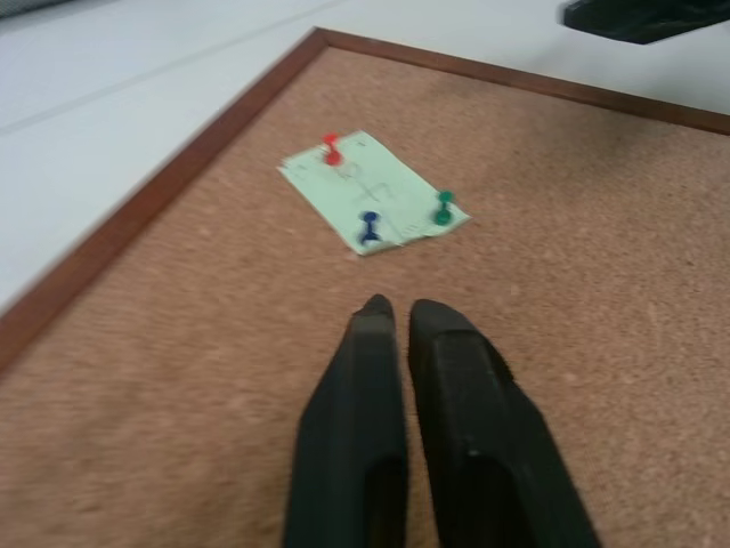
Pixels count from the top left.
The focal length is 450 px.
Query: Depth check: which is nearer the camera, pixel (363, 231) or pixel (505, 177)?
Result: The closer one is pixel (363, 231).
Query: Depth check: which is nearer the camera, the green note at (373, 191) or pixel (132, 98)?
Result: The closer one is the green note at (373, 191).
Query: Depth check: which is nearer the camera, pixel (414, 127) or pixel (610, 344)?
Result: The closer one is pixel (610, 344).
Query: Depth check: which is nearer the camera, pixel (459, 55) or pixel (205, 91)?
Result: The closer one is pixel (205, 91).
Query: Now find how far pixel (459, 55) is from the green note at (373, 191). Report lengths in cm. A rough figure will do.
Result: Close to 16cm.
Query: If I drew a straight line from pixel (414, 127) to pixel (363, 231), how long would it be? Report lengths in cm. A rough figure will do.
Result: Around 8cm, point to point.
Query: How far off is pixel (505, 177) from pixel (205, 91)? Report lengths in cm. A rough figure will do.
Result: About 18cm.
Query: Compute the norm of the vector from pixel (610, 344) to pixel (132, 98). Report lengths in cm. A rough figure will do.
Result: It's about 27cm.
